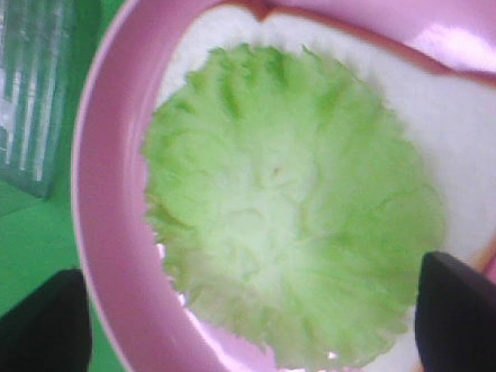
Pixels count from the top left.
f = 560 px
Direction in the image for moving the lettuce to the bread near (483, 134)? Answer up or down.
up
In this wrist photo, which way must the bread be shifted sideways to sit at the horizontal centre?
left
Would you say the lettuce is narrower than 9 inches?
yes
